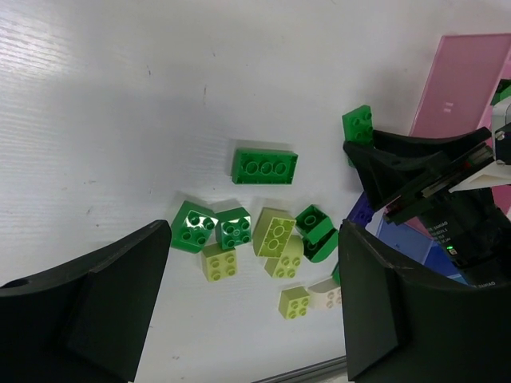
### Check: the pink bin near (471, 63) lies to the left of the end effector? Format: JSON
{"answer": false}

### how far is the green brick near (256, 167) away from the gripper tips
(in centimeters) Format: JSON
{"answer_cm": 15.2}

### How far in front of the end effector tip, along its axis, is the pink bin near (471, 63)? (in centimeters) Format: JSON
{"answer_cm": 23.3}

